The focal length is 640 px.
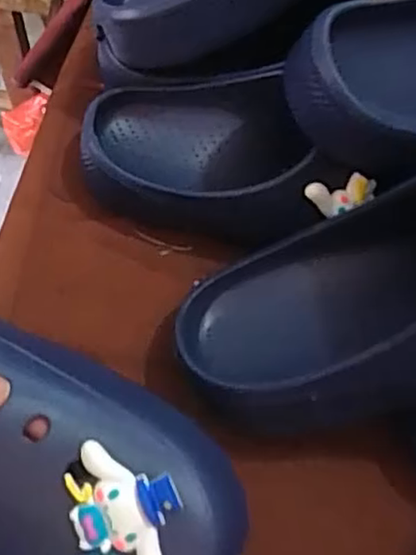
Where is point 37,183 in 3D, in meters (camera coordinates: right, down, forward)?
(-0.114, -0.063, 0.411)

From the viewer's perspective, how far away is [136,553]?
0.261 metres

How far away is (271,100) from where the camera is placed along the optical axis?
16.13 inches

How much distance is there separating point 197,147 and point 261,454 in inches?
7.47

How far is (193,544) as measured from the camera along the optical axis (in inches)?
10.58

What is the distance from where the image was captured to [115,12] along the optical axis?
0.360m

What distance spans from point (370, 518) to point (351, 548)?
0.019m

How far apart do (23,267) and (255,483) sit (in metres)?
0.181

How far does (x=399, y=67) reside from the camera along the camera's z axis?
1.148 ft

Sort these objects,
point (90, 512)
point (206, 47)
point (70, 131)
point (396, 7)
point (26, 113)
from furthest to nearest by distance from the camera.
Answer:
1. point (26, 113)
2. point (70, 131)
3. point (206, 47)
4. point (396, 7)
5. point (90, 512)

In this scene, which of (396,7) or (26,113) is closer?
(396,7)

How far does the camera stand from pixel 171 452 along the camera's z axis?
0.281 meters

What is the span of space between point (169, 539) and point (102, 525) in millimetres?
26

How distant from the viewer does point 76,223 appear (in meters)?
0.404

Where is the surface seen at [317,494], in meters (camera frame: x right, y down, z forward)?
(0.055, 0.113, 0.383)

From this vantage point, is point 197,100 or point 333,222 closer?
point 333,222

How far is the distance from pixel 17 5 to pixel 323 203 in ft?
1.559

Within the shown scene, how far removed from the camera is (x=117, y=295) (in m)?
0.400

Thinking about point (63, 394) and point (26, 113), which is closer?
point (63, 394)

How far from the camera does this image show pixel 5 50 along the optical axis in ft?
2.355

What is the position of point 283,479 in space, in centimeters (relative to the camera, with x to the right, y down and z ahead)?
(3.8, 10.6, 38.0)

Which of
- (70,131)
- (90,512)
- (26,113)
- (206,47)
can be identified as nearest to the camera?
(90,512)
